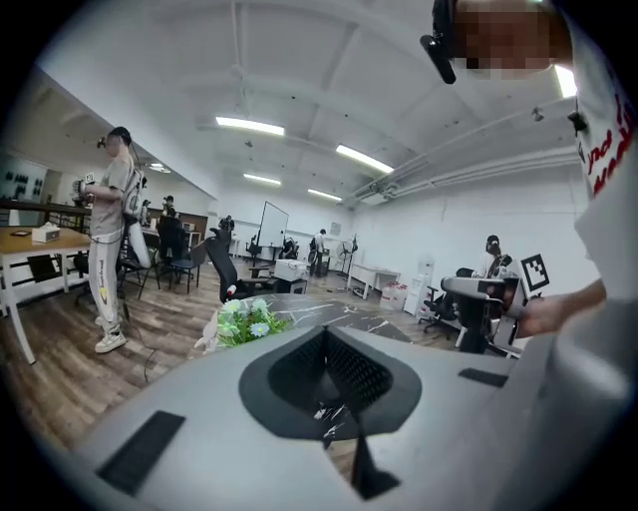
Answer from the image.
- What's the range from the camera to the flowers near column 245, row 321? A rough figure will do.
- I'd estimate 25 cm.
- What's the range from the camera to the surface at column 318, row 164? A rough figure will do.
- I'd estimate 409 cm.
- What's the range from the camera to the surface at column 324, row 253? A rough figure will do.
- I'd estimate 533 cm.
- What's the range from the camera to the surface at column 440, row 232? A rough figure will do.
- I'd estimate 274 cm.
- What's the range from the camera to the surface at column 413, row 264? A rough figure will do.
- I'd estimate 327 cm.
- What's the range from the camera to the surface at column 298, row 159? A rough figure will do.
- I'd estimate 397 cm.
